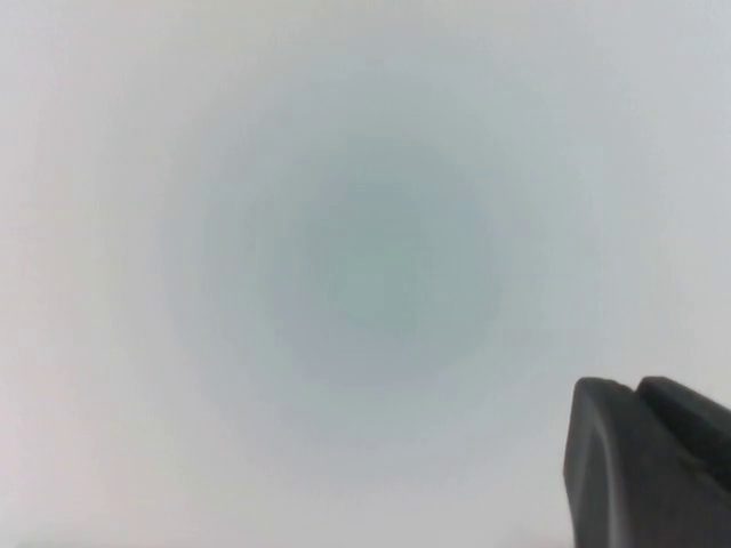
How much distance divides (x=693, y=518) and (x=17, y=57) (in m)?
0.37

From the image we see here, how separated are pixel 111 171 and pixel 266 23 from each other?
0.11 metres

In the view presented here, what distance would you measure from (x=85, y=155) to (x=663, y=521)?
13.41 inches

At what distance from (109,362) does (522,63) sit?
26.2 cm

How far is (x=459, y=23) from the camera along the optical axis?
34.1cm

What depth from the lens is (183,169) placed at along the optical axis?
354 millimetres

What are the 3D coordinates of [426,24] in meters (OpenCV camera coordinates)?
(0.032, -0.128, 0.341)

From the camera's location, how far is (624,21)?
1.107 ft

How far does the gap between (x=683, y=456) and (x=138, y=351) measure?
320mm

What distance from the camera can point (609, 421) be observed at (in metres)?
0.10

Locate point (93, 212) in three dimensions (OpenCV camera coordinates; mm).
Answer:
(-138, -36, 358)

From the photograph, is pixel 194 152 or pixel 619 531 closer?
pixel 619 531

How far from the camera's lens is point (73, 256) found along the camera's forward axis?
0.36 m

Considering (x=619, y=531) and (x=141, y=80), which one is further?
(x=141, y=80)

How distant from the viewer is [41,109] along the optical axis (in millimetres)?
350

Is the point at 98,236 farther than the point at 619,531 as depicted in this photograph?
Yes

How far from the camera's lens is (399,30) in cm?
34.2

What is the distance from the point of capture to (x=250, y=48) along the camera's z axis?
0.34 meters

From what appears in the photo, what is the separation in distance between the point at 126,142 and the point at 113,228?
45 millimetres

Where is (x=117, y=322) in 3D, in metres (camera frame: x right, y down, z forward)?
(-0.128, 0.021, 0.365)

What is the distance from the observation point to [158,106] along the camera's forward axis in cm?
34.9
